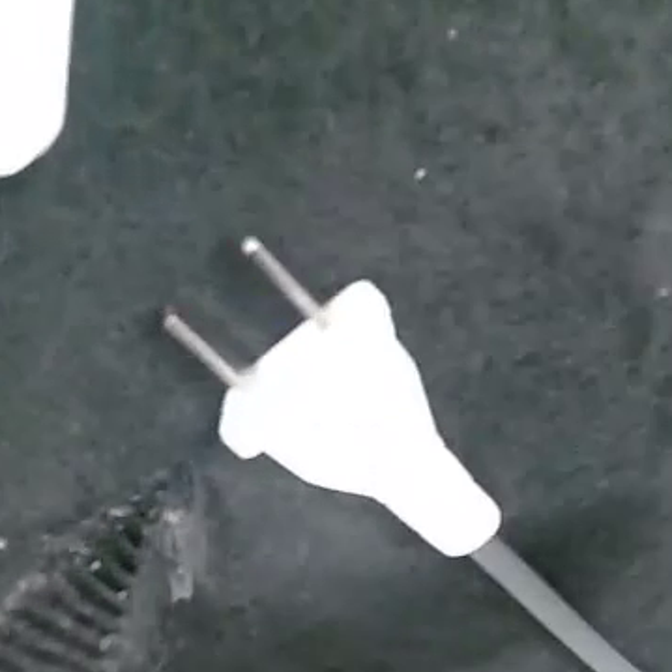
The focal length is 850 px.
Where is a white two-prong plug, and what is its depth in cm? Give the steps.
Position in the image: (336, 403)
Endpoints: (242, 458), (414, 366)
Apparent size = √((414 - 242)² + (458 - 366)²) = 195 px
True size ≈ 2.6 cm
Distance = focal length × true size / apparent size = 850 × 2.6 / 195 = 11.3 cm
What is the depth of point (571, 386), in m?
0.115
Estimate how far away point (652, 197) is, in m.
0.105
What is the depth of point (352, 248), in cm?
10.3
